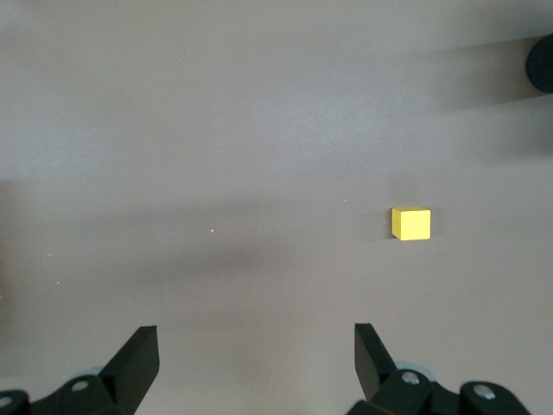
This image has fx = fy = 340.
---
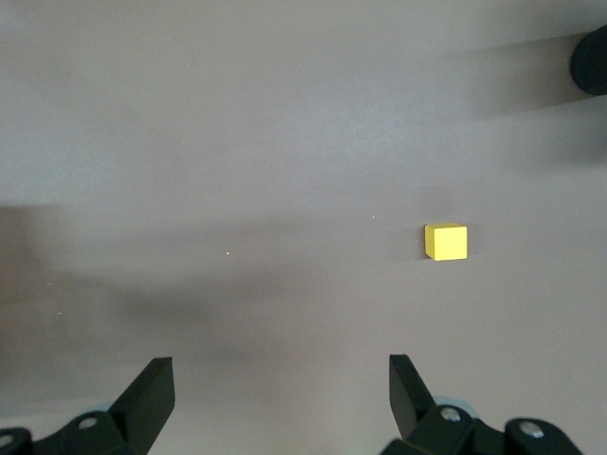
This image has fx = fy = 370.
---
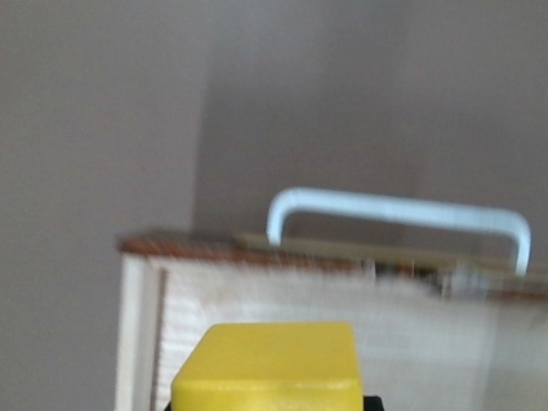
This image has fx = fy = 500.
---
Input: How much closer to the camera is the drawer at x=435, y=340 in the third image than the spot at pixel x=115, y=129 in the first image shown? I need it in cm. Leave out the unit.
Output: 24.2
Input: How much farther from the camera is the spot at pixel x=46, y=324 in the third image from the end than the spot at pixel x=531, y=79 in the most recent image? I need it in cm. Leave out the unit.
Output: 23.3
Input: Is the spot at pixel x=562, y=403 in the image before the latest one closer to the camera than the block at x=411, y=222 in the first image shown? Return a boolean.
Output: False
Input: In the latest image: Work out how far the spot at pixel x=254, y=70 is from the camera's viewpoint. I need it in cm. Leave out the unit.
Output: 41.6
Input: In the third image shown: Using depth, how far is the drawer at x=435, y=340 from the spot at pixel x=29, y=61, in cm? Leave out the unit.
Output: 38.3
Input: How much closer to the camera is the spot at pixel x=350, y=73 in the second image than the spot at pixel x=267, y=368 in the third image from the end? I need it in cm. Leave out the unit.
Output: 8.7
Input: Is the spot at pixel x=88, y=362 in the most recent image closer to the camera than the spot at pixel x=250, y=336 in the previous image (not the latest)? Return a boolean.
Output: True
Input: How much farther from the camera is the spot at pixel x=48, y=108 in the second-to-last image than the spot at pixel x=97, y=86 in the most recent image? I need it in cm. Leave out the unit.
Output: 15.7
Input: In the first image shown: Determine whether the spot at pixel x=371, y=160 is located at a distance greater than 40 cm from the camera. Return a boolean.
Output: True
